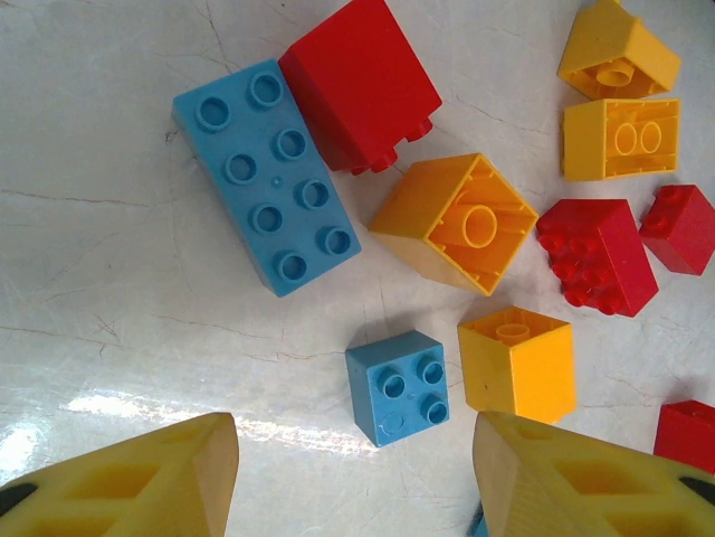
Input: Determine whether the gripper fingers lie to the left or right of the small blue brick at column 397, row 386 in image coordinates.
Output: left
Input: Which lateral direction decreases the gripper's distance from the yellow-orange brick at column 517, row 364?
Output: right
